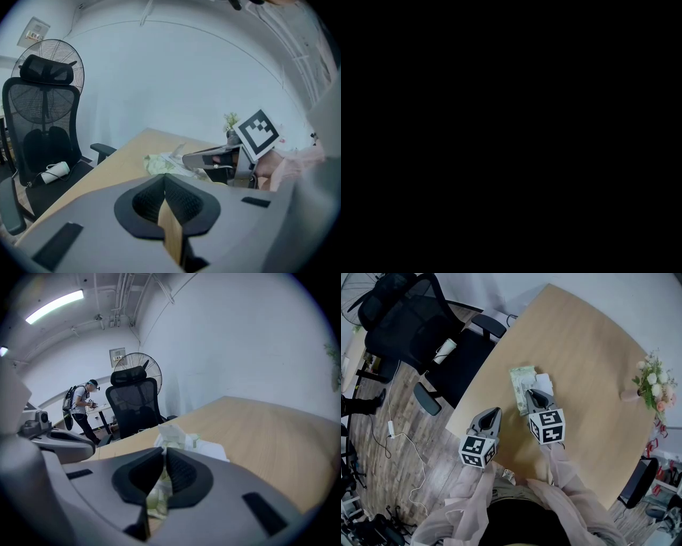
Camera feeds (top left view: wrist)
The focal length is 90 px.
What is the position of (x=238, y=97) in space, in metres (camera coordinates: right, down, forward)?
(0.802, -0.447, 0.842)

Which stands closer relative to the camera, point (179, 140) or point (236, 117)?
point (236, 117)

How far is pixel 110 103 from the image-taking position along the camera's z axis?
783mm

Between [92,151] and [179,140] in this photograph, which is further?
[92,151]

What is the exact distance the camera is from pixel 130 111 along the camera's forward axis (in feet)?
2.69

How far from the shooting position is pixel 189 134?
35.78 inches

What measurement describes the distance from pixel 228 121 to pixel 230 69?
815mm

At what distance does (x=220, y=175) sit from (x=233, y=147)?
8.7cm

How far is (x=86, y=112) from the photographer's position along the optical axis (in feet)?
2.56

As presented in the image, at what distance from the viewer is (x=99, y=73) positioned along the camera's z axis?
0.68 m

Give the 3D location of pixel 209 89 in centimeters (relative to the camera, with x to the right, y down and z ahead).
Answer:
(40.7, -48.4, 80.7)

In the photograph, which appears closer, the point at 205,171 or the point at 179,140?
the point at 205,171

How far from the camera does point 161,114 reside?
84.4cm

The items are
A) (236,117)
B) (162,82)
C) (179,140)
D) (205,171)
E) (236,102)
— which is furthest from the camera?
(236,102)

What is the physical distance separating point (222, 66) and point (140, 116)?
108.5cm

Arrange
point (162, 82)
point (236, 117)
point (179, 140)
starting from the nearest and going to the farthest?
point (236, 117)
point (179, 140)
point (162, 82)

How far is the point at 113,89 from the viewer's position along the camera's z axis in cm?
74.8

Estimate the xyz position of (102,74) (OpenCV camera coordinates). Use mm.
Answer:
(-765, -711, 688)

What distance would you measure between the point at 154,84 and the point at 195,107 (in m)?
0.46

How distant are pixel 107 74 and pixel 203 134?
126.2 centimetres

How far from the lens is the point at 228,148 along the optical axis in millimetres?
131

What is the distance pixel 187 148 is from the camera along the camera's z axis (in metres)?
0.55

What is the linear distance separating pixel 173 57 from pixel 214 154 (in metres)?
1.01
